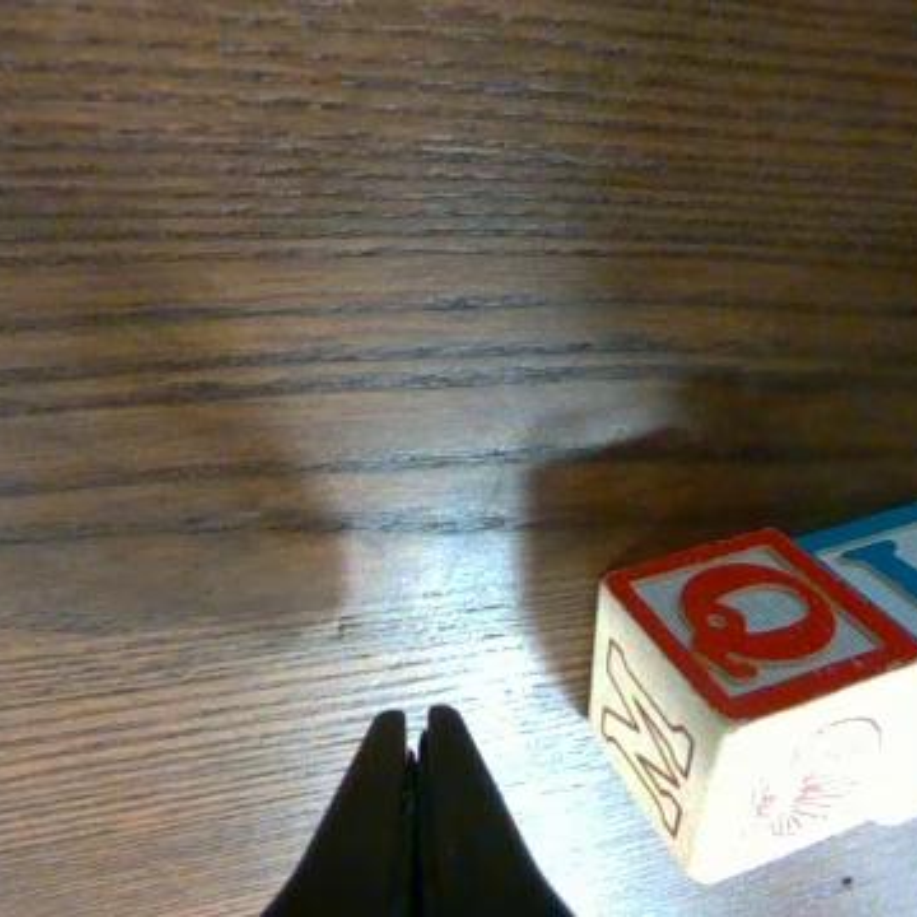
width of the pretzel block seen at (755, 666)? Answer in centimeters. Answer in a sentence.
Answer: A gripper closing on the pretzel block seen at (755, 666) needs an opening of about 4.2 centimeters.
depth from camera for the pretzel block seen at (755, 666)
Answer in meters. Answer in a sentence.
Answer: The camera sees the pretzel block seen at (755, 666) at a depth of 0.100 meters.
